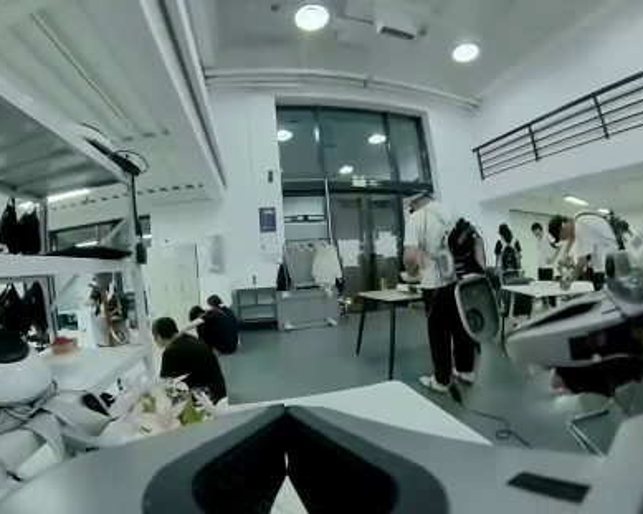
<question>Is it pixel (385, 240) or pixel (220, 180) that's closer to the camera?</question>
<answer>pixel (220, 180)</answer>
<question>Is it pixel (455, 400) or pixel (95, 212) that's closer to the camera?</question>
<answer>pixel (455, 400)</answer>
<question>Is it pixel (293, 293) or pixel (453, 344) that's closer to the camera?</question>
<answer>pixel (453, 344)</answer>
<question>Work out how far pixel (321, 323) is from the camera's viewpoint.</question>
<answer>14.2 ft</answer>
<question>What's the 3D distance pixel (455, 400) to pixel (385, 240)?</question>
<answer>12.7 ft</answer>
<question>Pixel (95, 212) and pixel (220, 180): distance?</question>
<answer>8.7 ft</answer>
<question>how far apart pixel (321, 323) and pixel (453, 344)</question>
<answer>8.7 ft</answer>
